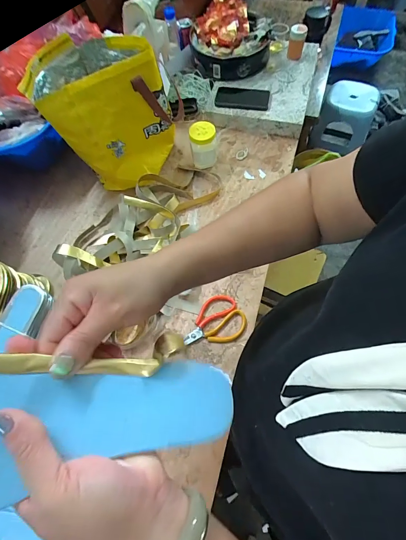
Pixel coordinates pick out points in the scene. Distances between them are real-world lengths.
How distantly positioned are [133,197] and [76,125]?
20.4 centimetres

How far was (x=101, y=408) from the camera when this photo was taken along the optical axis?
215mm

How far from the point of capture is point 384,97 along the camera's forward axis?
6.159ft

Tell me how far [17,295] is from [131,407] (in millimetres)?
454

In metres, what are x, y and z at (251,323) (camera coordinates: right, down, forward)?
(0.110, 0.123, 0.682)

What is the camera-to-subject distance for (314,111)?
1.26m

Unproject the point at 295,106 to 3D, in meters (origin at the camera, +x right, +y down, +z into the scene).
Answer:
(0.278, -0.490, 0.892)

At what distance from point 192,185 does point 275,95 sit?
1.315 ft

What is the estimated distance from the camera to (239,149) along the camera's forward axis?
89.9 centimetres

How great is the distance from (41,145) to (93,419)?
0.76 meters

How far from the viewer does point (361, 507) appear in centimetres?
14.0

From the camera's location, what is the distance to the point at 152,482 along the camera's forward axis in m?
0.20

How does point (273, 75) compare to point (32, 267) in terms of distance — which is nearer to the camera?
point (32, 267)

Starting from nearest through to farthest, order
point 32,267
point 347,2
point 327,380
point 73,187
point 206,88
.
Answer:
point 327,380
point 32,267
point 73,187
point 206,88
point 347,2

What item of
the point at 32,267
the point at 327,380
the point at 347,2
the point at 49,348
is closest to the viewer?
the point at 327,380

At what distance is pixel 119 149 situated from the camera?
2.482 ft

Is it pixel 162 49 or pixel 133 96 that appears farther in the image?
pixel 162 49

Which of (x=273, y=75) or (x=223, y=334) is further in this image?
(x=273, y=75)

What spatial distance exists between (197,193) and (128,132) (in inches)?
9.28

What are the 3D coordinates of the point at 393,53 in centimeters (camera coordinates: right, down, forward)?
(133.5, -151.9, 208.3)

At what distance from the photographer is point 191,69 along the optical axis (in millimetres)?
1023

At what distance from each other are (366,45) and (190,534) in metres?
2.71

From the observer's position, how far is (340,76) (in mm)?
1693
